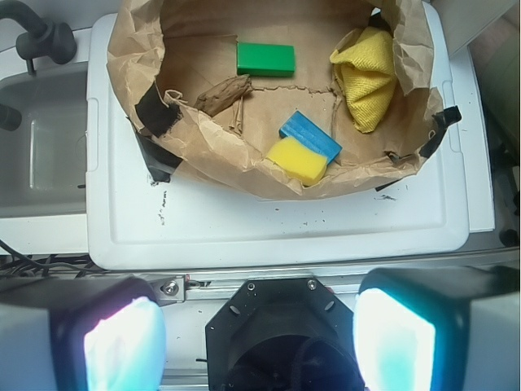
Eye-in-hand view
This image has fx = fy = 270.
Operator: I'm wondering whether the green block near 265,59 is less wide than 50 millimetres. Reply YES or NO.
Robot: YES
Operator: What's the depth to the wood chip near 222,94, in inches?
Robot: 10.8
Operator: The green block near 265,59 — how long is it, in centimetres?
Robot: 6.1
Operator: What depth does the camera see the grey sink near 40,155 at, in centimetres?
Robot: 30.3
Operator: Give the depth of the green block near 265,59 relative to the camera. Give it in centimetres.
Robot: 27.7
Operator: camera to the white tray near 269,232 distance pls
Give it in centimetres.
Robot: 28.2
